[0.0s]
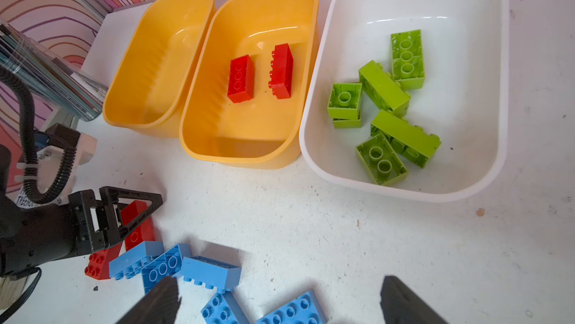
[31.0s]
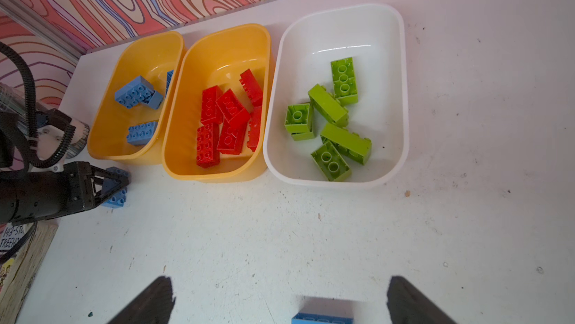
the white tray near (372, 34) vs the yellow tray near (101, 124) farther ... The yellow tray
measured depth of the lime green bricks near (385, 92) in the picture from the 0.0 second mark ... 10 inches
